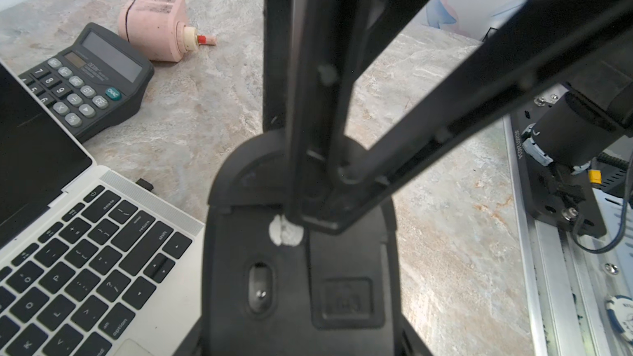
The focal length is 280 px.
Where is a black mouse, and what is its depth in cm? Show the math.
Position in the image: (299, 301)
Edge pixels: (204, 270), (398, 270)
Size in the image = 398 - 204 = 194 px
Real size ~ 5.1 cm
Depth = focal length * real size / size in the image = 280 * 5.1 / 194 = 7.4 cm
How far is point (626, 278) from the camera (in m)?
0.249
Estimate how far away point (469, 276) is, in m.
0.238
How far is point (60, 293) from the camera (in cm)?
19.2
